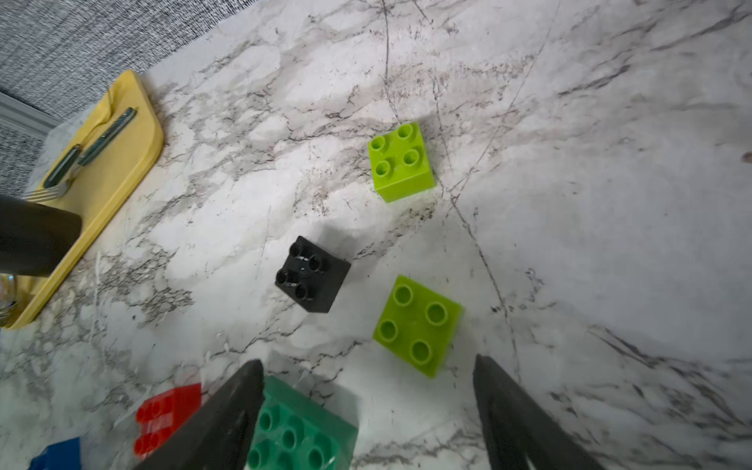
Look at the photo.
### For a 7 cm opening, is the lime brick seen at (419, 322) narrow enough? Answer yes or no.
yes

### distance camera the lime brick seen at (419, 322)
Its depth is about 11.6 cm.

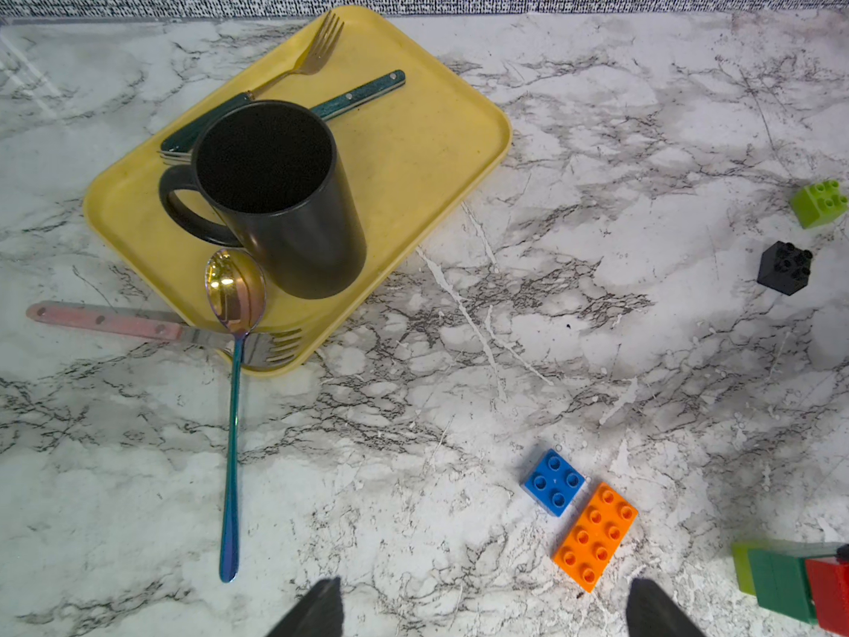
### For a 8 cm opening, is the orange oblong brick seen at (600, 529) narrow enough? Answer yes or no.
yes

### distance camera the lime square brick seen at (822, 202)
Its depth is about 35.4 cm.

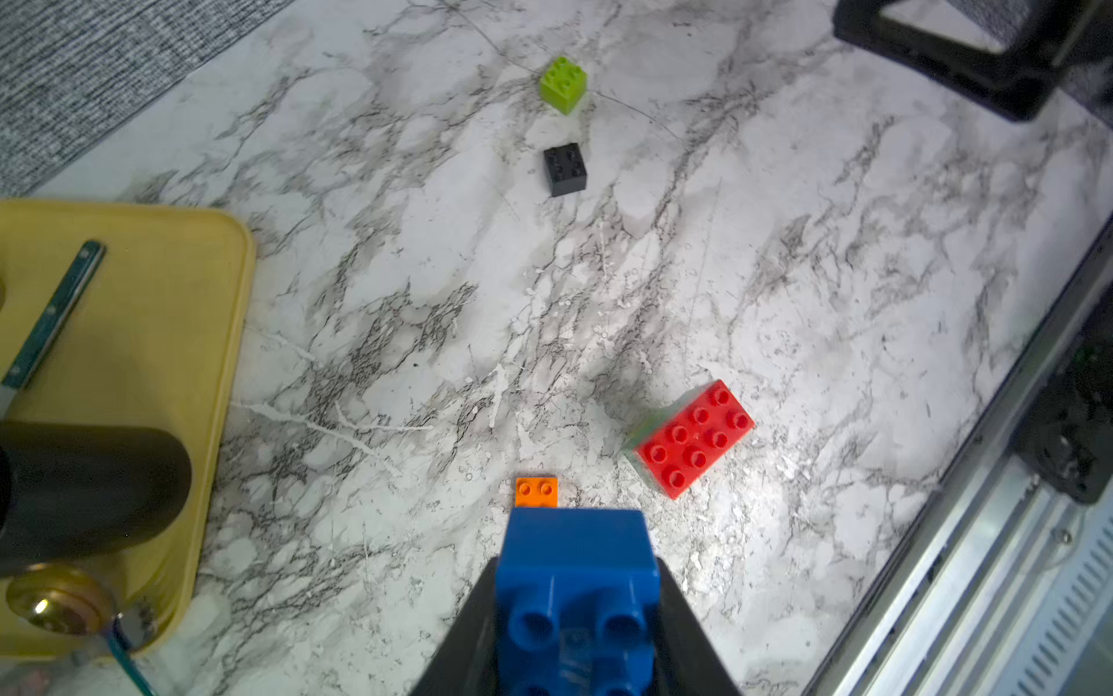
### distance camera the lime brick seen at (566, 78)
Its depth is about 33.7 cm.

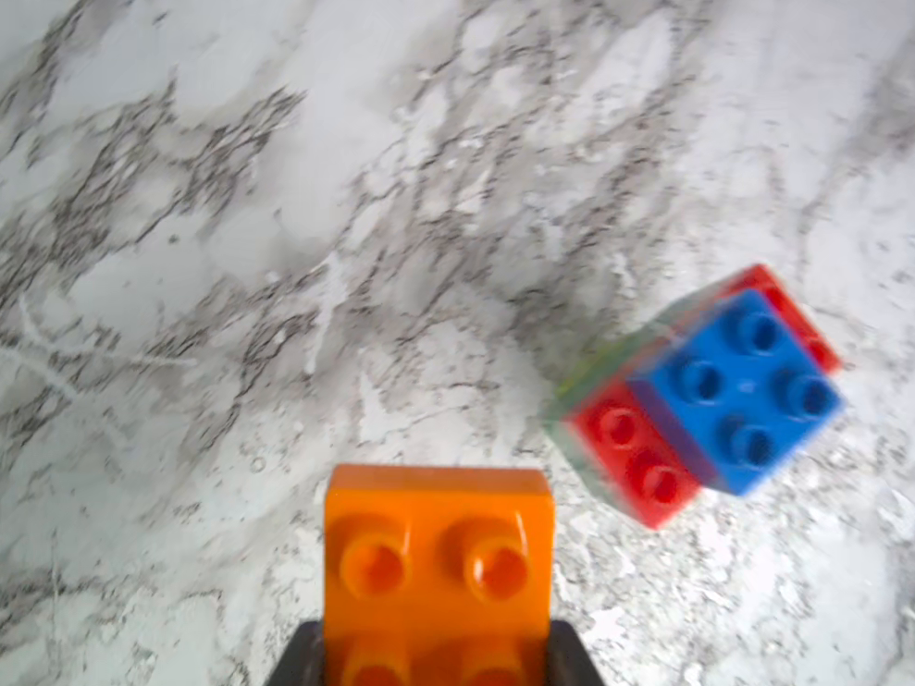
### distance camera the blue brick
Its depth is about 13.1 cm.

